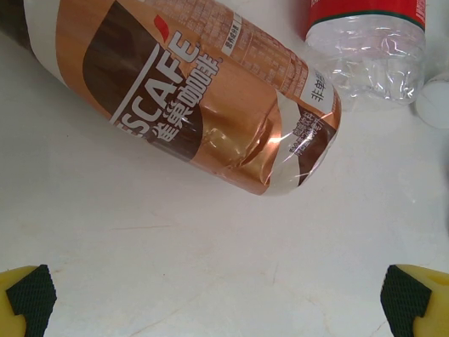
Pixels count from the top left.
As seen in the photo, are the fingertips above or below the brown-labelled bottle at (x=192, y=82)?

Below.

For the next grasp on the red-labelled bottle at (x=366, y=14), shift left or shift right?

Right.

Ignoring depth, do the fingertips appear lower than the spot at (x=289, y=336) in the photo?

No.

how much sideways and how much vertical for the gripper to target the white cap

Right: 168 mm and up: 7 mm.

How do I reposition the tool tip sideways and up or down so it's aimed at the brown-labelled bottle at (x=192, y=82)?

Left: 7 mm and up: 48 mm.

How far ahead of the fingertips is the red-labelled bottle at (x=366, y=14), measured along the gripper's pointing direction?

109 mm.

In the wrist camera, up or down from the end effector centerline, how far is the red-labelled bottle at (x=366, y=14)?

Up: 65 mm.

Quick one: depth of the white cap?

239 mm.

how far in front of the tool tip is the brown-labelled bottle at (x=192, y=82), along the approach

35 mm.

